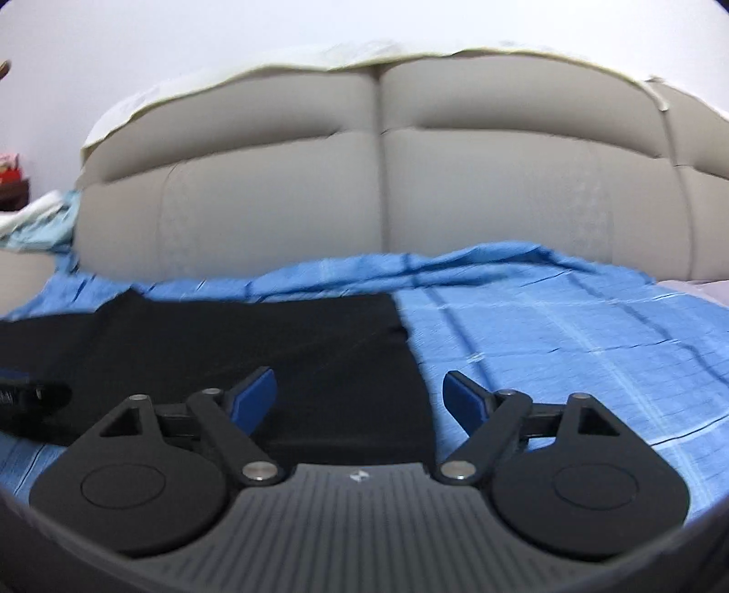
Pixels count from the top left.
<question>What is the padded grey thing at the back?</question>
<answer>a headboard or sofa back</answer>
<question>Report the depth value at the point at (x=604, y=122).</question>
<answer>Maybe 447 mm.</answer>
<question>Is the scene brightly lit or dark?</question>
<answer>brightly lit</answer>
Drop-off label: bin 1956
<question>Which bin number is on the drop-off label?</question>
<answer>1956</answer>
<question>Checking: how far is the blue sheet at (x=570, y=342) from my camera right now?</question>
<answer>Depth: 233 mm.</answer>
<question>Camera distance of the point at (x=221, y=40)?</question>
<answer>About 540 mm from the camera.</answer>
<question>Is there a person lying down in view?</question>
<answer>no</answer>
